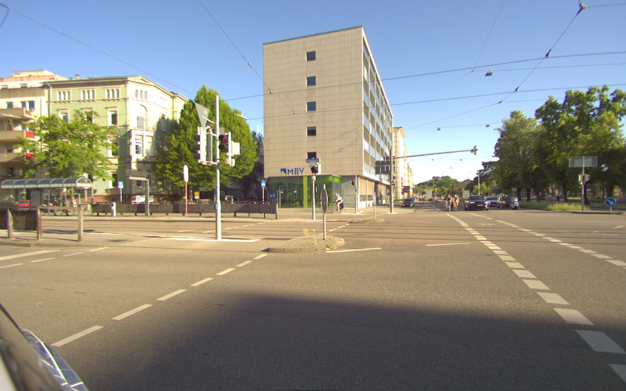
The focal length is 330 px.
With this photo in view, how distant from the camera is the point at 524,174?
6555cm

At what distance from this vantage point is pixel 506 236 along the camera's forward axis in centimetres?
1096

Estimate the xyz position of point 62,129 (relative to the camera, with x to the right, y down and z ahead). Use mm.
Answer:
(-25670, -6581, 34037)

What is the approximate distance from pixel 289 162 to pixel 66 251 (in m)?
36.3

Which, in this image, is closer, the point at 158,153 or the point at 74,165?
the point at 74,165

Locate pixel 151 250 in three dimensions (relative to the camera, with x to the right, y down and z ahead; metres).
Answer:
(-4.23, 1.47, 8.76)

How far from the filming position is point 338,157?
42.4 meters

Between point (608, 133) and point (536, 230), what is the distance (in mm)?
37489

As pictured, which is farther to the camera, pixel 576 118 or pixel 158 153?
pixel 576 118

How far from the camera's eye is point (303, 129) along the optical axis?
44043 mm

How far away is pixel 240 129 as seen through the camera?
140 ft

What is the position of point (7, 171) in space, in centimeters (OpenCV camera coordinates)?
(-3983, -299, 4302)

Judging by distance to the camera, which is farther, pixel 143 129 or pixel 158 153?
pixel 143 129

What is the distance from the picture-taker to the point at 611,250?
7.48 meters

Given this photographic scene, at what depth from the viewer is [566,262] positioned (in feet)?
20.6

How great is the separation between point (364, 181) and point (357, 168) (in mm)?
6869

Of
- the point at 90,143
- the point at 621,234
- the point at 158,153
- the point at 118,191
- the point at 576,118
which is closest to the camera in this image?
the point at 621,234

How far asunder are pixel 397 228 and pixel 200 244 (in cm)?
836

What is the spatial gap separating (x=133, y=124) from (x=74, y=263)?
1559 inches

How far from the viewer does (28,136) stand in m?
41.4

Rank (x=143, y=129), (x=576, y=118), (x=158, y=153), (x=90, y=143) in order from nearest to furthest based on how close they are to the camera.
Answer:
(x=90, y=143) < (x=158, y=153) < (x=143, y=129) < (x=576, y=118)

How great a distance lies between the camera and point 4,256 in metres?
8.44

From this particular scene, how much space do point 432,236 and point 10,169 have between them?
181 ft
